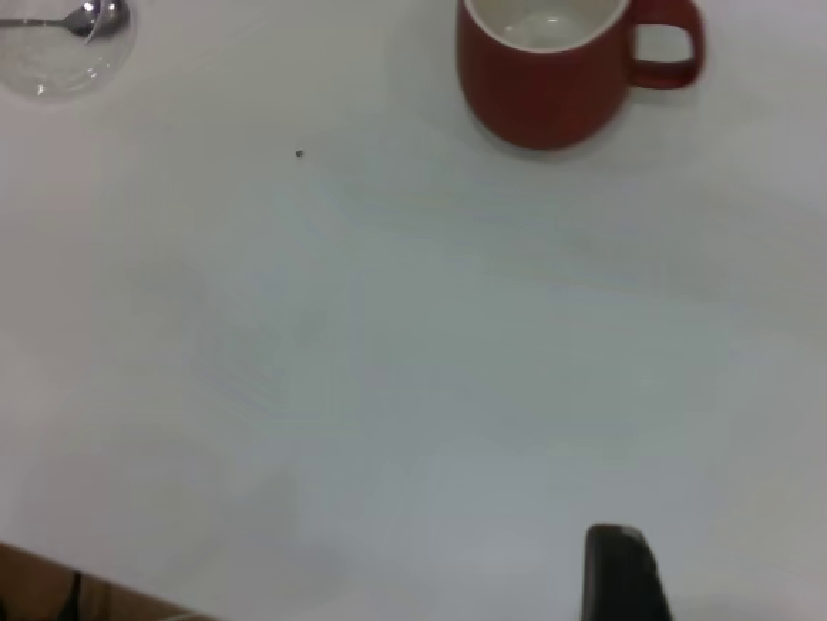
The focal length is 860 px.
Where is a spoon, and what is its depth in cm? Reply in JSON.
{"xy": [80, 22], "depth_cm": 50.7}
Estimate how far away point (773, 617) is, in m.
0.385
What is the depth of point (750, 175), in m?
0.441
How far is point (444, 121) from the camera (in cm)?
46.4
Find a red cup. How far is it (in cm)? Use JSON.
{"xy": [548, 67], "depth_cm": 38.0}
